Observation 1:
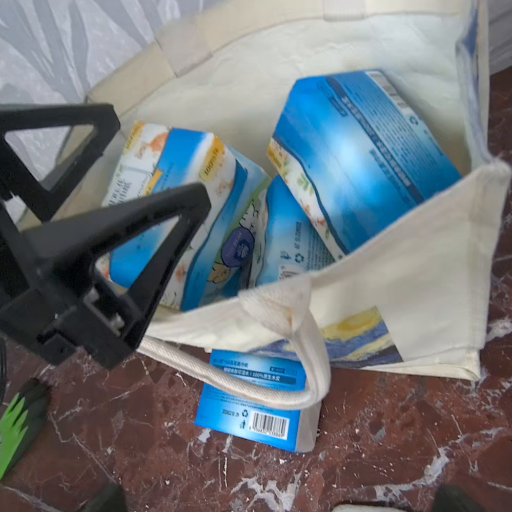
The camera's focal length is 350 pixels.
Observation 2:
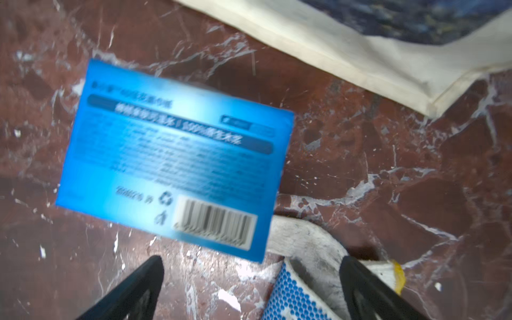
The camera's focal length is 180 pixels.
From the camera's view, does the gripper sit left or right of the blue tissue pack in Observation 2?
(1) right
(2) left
(1) right
